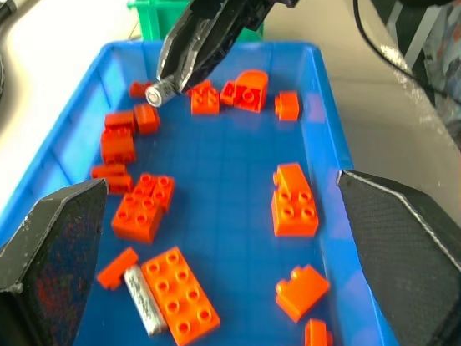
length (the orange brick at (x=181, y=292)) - 6cm.
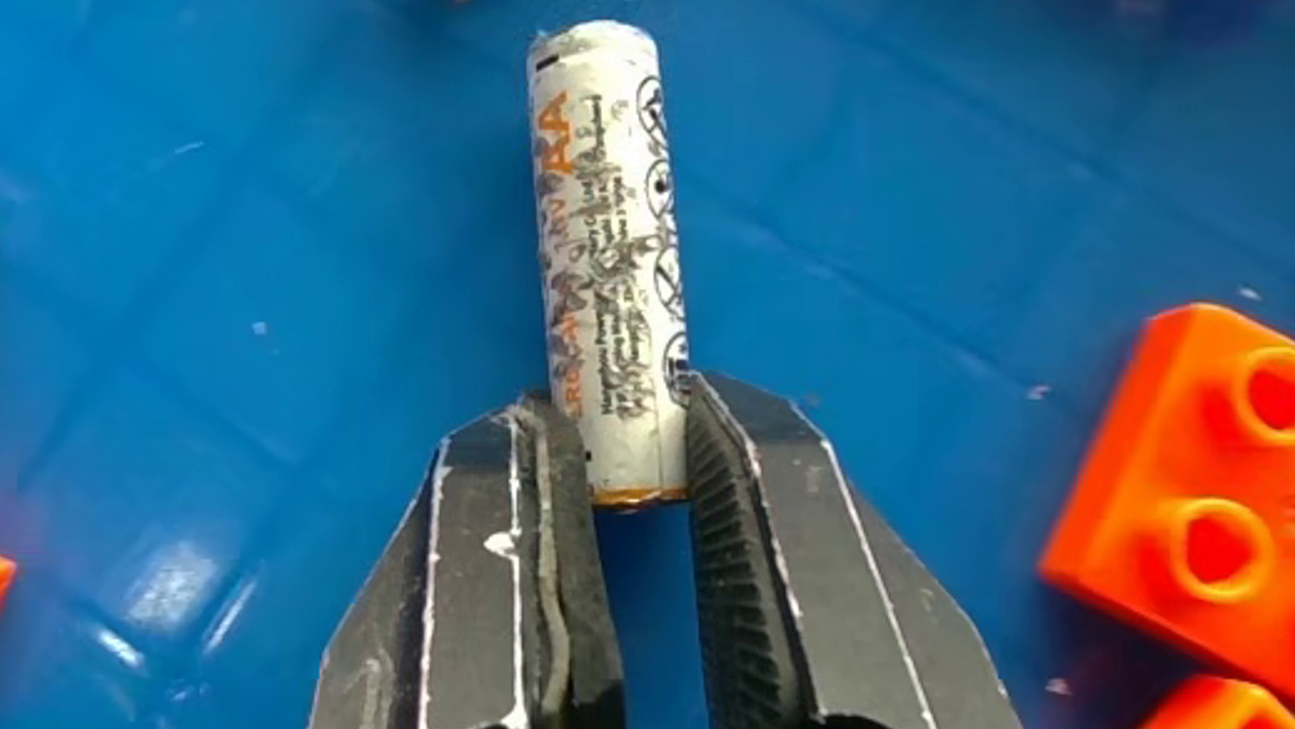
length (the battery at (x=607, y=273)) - 5cm.
